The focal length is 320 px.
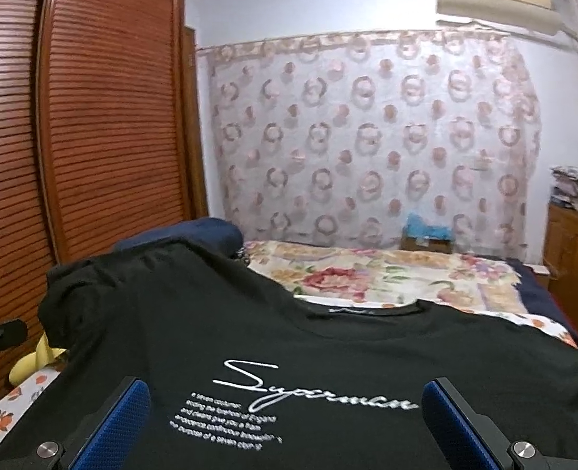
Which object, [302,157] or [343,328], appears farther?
[302,157]

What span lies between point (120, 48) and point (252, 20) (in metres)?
1.617

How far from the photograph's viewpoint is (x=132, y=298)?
0.380 metres

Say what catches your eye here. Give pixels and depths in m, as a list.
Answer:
- floral quilt (367, 272): 1.298 m

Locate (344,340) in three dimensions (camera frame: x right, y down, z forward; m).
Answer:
(0.070, 0.132, 0.400)

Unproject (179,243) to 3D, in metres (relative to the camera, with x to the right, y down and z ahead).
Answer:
(-0.161, 0.009, 0.475)

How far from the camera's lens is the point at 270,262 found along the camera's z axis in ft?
4.741

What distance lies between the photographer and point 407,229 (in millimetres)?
2070

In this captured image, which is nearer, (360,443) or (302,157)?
(360,443)

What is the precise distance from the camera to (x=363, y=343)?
0.390 m

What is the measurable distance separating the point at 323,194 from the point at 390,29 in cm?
132.3

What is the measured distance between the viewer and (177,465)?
0.693ft

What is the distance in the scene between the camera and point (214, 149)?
2590 mm

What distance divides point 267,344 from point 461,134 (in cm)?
207.6

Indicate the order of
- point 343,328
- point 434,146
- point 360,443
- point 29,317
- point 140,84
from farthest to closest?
1. point 434,146
2. point 140,84
3. point 29,317
4. point 343,328
5. point 360,443

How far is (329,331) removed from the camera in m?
0.422

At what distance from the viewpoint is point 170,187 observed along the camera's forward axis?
1.429 m

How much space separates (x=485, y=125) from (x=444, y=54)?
54.6cm
